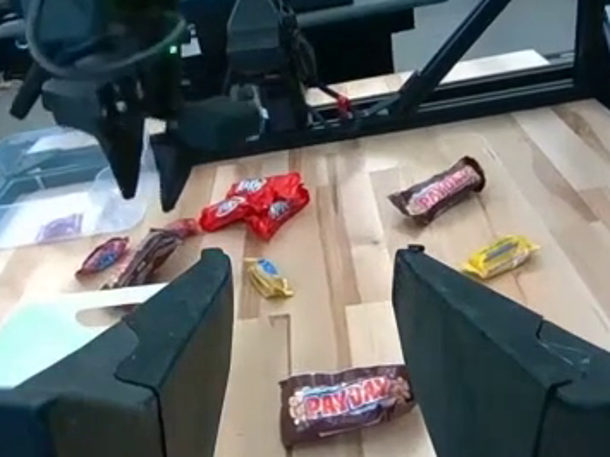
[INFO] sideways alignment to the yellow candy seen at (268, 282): 7 mm left.
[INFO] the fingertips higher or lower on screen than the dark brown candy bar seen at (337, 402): Higher.
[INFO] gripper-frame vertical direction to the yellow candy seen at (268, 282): Down.
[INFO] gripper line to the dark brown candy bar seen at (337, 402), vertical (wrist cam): 188 mm down.
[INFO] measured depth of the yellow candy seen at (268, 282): 467 mm.
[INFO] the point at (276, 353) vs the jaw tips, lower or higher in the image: Lower.
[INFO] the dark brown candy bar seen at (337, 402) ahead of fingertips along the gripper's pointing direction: 172 mm.
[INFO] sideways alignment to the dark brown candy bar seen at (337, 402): 34 mm right.
